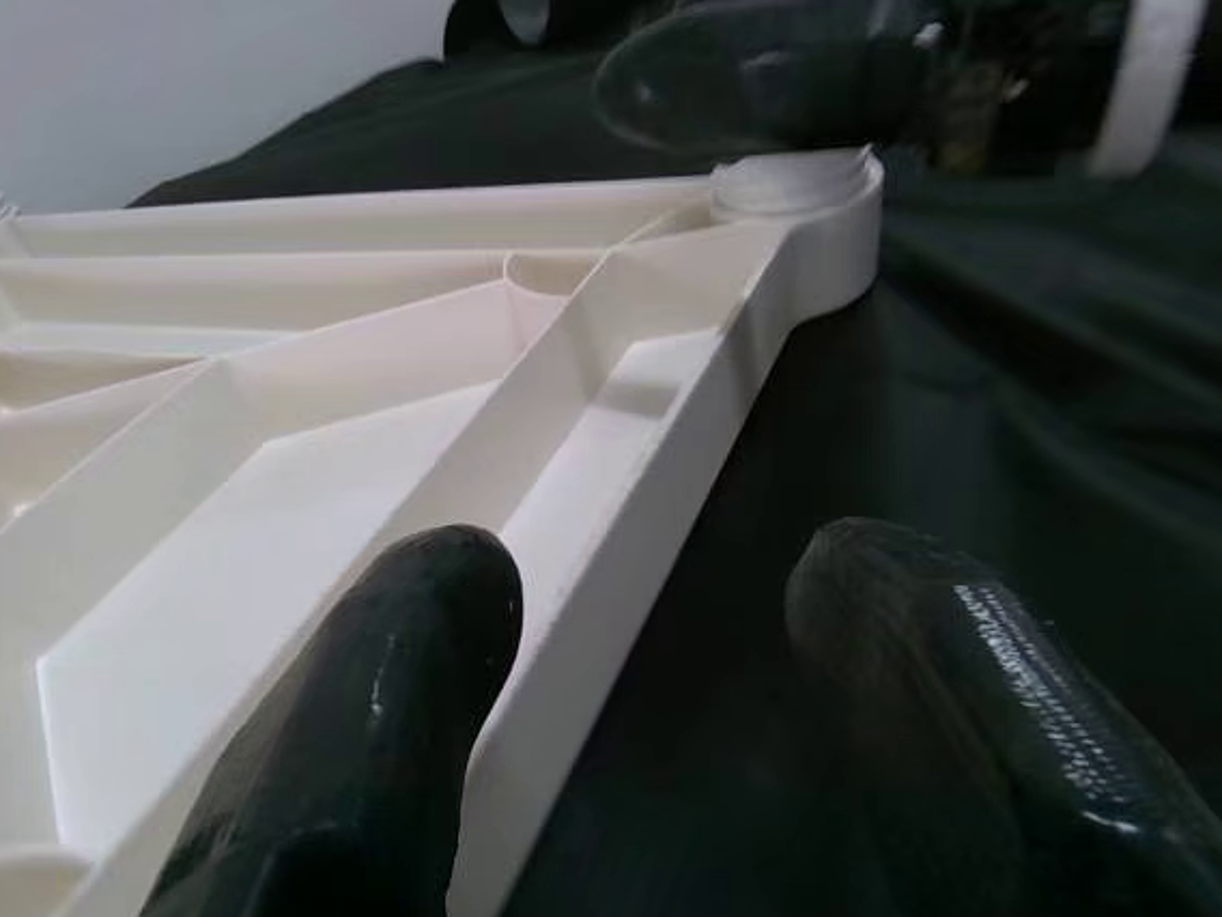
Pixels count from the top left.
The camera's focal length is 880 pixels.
> What is the longest dimension of the round corner socket at pixel (810, 181), in centimeters?
About 4.4 cm.
> How wide must the gripper open to fit around the round corner socket at pixel (810, 181), in centimeters?
About 1.7 cm.
